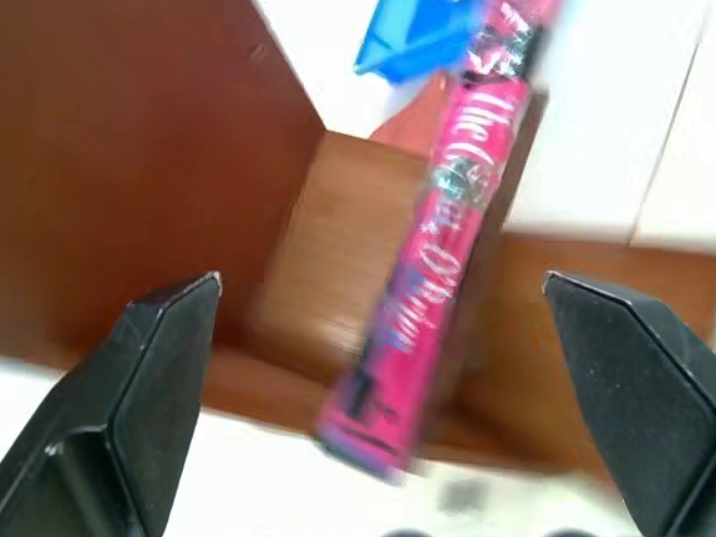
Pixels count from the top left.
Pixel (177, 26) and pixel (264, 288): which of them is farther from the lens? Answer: pixel (264, 288)
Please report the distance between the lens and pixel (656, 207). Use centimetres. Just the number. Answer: 36.3
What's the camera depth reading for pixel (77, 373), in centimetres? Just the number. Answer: 6.5
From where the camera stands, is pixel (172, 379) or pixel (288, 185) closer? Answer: pixel (172, 379)
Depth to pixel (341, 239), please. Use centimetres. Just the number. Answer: 35.3
